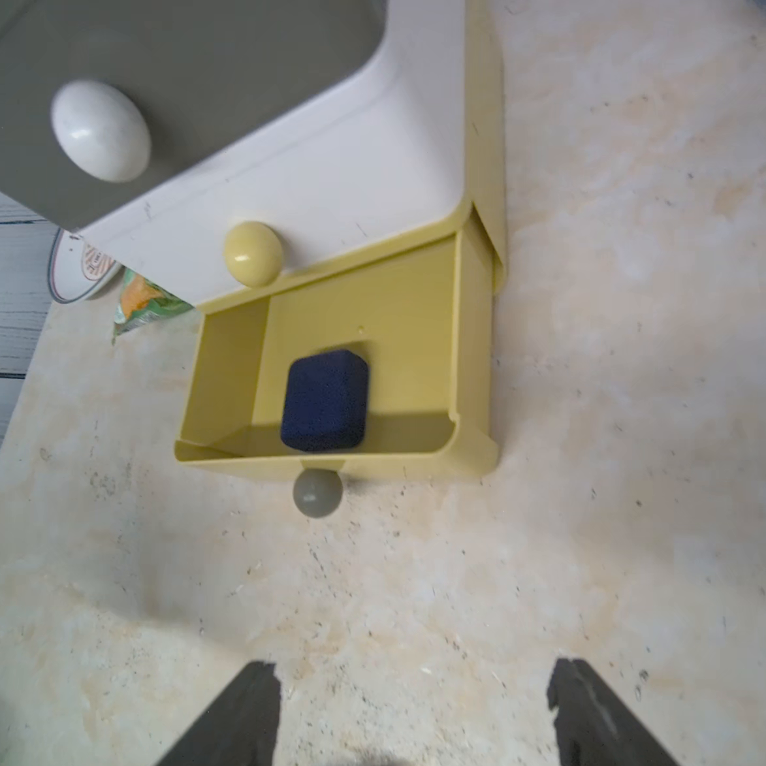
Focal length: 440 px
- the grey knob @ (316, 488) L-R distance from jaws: 0.058 meters left.
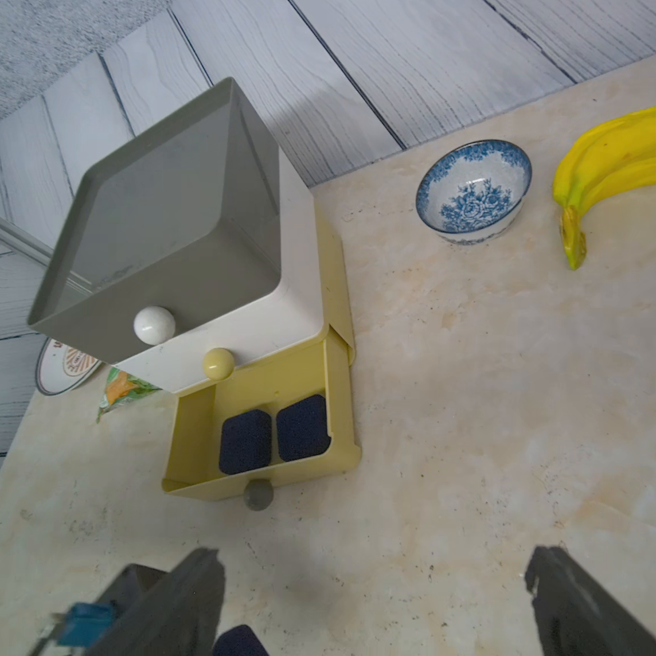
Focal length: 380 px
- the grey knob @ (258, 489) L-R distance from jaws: 0.114 meters left.
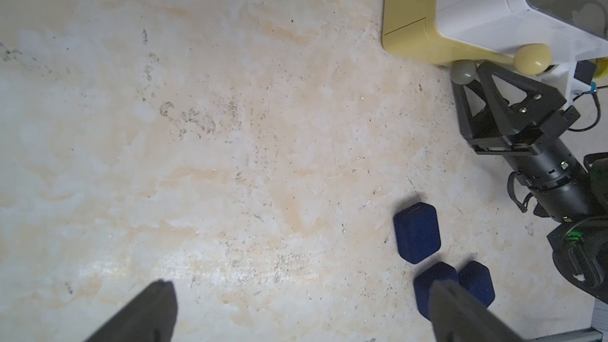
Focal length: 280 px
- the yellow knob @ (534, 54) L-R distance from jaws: 0.224 meters right.
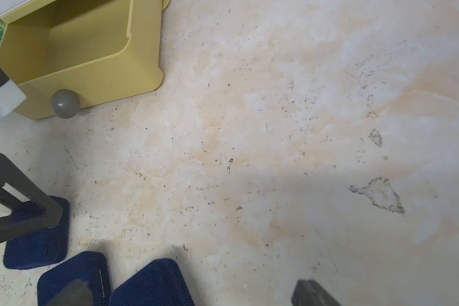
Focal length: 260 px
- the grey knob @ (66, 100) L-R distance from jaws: 0.128 meters left.
